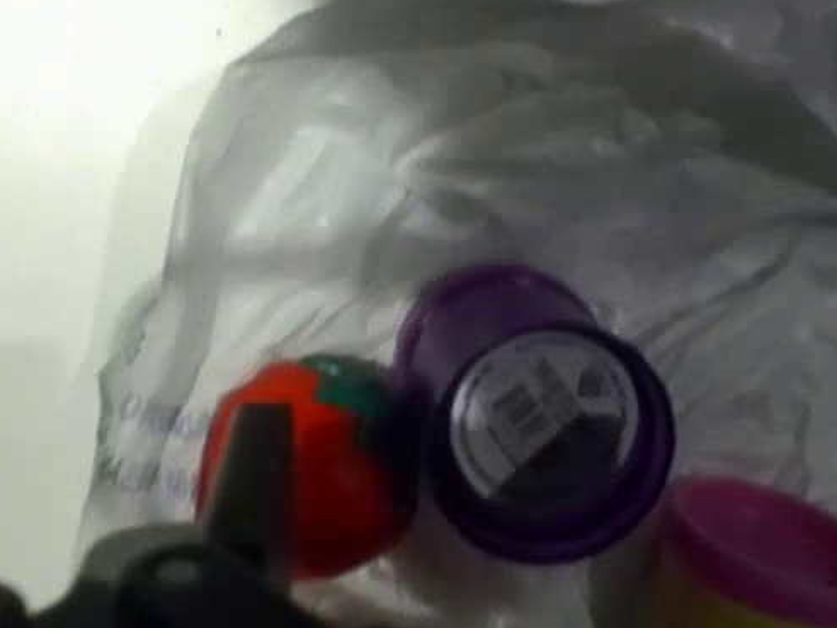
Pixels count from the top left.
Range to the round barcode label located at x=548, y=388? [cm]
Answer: About 23.3 centimeters
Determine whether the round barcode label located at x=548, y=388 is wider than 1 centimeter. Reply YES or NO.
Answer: YES
